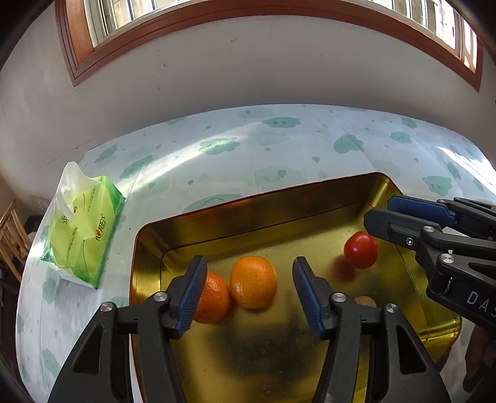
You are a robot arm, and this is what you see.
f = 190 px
Prompt: The large orange located at (254,276): how wide? Report lengths in inches. Number only.
Response: 1.4

Prompt: how far away is the large orange located at (254,276) from the red tomato located at (360,248)
Report lengths in inches. Number only.
Response: 3.4

